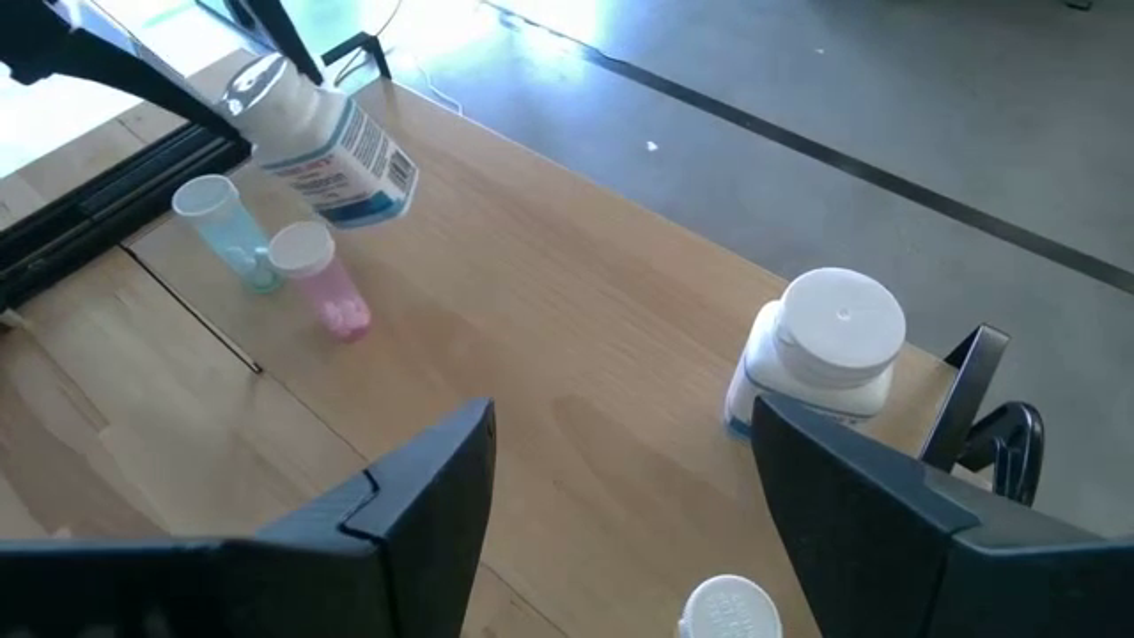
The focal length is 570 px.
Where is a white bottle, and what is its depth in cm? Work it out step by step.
Pixel: (828, 330)
Edges: (749, 339), (889, 381)
Apparent span = √((889 − 749)² + (381 − 339)²) = 146 px
Real span ≈ 4.7 cm
Depth = focal length × real span / apparent span = 570 × 4.7 / 146 = 18.3 cm
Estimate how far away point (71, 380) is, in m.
0.44
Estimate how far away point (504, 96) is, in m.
1.92
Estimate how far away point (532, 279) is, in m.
0.30
